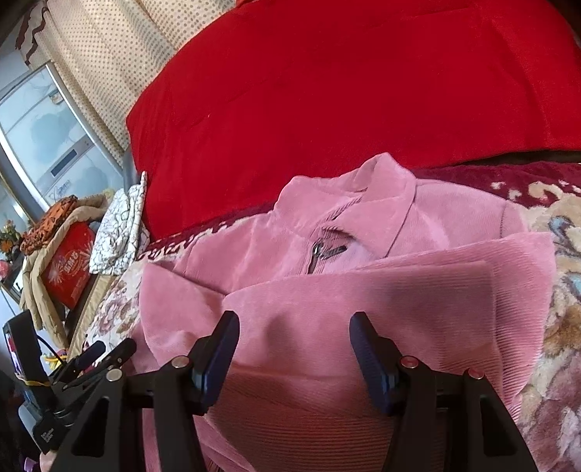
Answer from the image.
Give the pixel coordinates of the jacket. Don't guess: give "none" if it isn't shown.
(327, 289)
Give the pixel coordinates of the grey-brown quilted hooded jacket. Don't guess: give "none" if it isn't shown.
none
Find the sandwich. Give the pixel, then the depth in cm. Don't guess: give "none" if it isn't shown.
none
